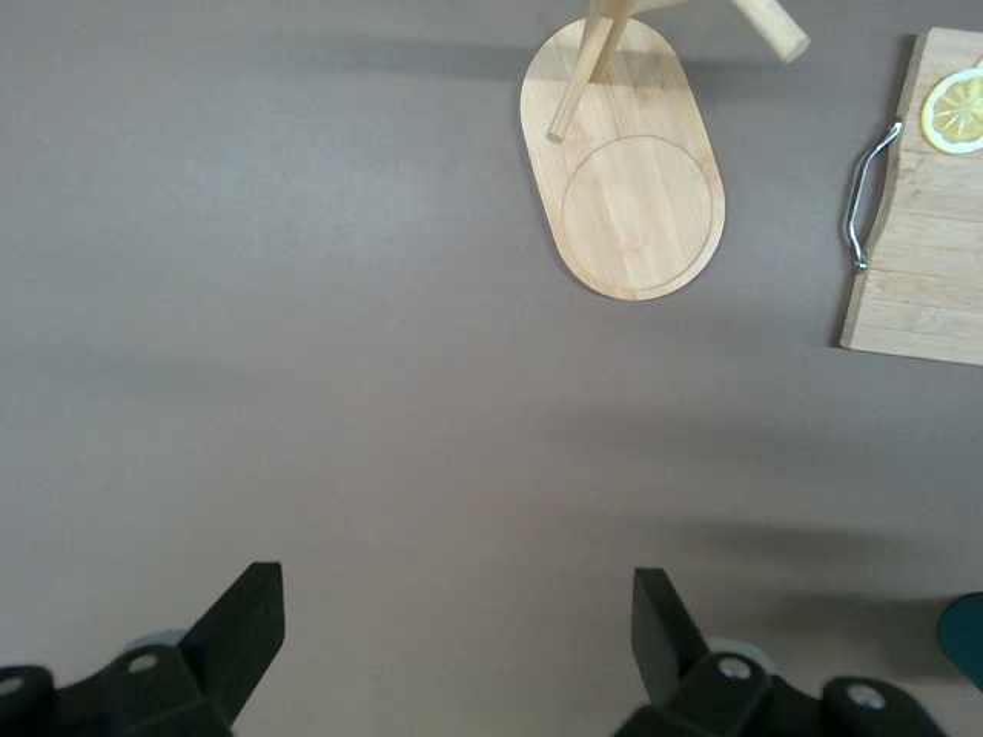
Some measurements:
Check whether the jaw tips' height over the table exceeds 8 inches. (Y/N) Y
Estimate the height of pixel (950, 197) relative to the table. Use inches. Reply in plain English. It's 0.7 inches up.
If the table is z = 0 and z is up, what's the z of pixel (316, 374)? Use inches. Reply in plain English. Its height is 0.0 inches.
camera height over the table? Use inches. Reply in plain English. The camera is at 19.9 inches.
